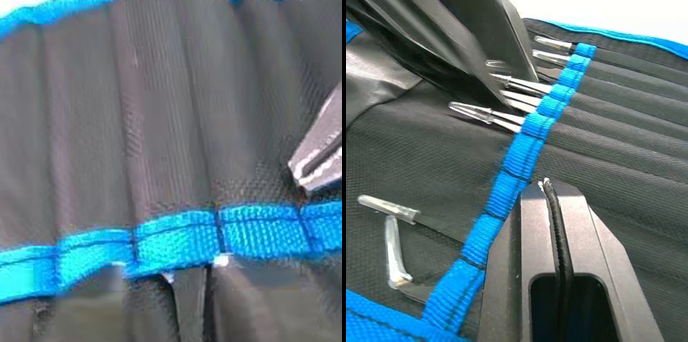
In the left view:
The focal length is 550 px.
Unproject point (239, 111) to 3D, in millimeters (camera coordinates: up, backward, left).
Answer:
(13, -127, -15)

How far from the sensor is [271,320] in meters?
0.071

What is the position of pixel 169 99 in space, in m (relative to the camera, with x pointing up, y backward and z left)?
(0.016, -0.130, 0.001)

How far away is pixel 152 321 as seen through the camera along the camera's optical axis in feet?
0.343

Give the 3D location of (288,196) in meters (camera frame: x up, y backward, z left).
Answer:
(-0.006, -0.119, -0.025)

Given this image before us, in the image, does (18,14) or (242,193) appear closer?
(242,193)

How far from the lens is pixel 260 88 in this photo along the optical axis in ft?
0.447

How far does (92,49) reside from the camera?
14.3 centimetres

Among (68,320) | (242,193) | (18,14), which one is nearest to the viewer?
(68,320)

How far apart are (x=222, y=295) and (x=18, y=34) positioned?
10.3 cm

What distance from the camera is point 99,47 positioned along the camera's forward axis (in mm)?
143

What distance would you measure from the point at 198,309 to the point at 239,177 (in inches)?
1.19

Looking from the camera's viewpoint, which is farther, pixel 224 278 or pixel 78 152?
pixel 78 152

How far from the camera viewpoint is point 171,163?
0.121 m

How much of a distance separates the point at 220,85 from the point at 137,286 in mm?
52

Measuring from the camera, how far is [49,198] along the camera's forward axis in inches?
4.78

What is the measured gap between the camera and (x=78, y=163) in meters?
0.124

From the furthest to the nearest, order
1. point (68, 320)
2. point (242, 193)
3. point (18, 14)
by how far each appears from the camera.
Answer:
point (18, 14), point (242, 193), point (68, 320)

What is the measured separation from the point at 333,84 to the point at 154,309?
0.070 m

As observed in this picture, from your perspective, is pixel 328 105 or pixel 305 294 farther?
pixel 328 105

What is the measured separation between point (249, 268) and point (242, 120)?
48mm

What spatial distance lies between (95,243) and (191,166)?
0.088ft

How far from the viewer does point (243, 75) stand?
13.5 cm
